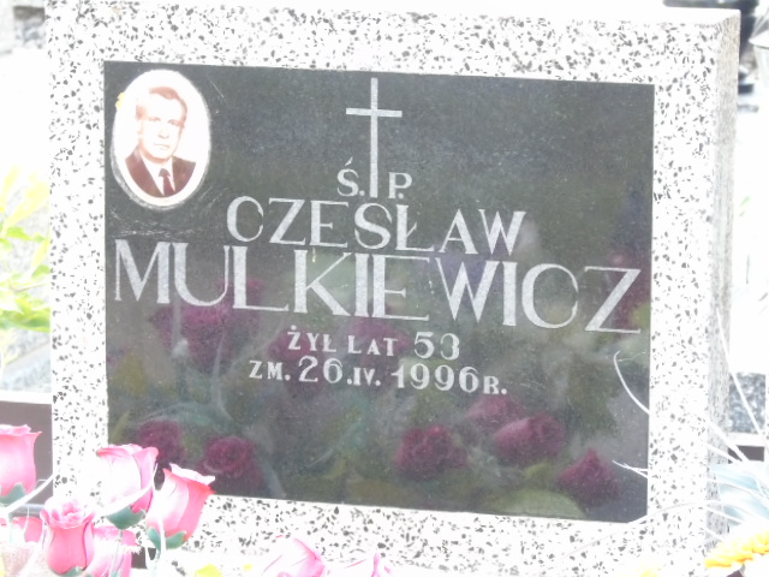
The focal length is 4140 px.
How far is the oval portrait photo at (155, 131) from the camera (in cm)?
361.4
